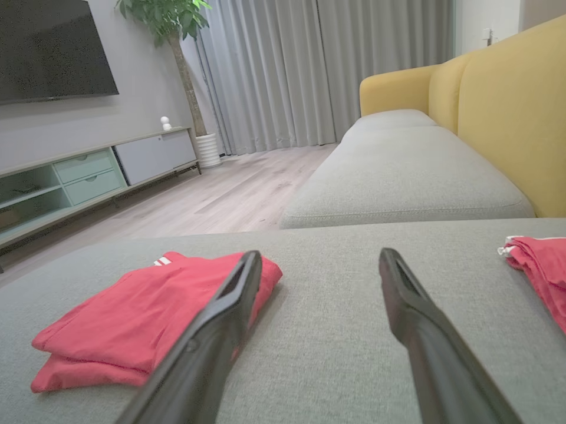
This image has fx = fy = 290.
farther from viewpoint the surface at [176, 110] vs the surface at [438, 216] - The surface at [176, 110]
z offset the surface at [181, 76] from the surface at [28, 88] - 1.33 m
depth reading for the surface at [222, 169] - 3.30 m
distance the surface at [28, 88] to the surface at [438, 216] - 2.55 m
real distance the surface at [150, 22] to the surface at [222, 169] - 1.51 m
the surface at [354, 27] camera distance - 3.16 m
